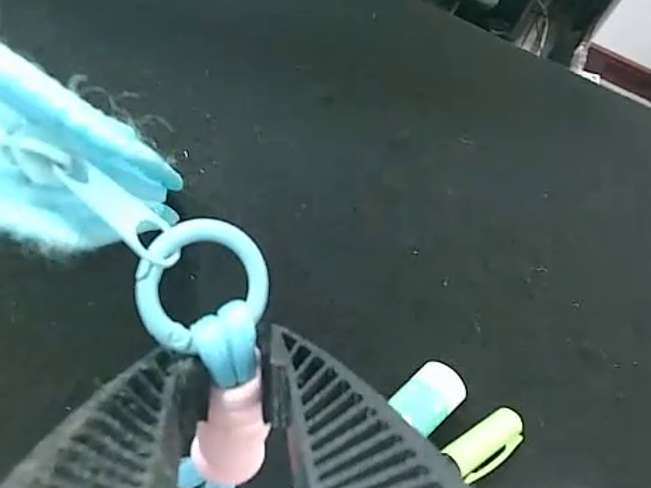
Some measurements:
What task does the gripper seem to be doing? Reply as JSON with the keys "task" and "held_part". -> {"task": "pulling or handling a zipper by its attached charm", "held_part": "pink piece on a blue cord"}
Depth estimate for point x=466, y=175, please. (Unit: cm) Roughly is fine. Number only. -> 32
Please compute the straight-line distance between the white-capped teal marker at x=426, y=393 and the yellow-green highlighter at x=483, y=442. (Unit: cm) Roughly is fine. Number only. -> 3
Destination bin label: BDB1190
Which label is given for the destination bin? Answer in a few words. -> BDB1190
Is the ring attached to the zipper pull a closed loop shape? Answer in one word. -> Yes
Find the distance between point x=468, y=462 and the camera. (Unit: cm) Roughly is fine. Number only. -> 24
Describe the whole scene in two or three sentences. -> A black ribbed gripper holds a pink piece on a light blue cord, which is looped through a blue ring attached to the zipper pull of a fuzzy light blue item. The surface underneath is dark and dotted with lint, and two pen-like objects, one teal and white and one yellow-green, lie near the bottom. A bit of cluttered background shows at the top right.
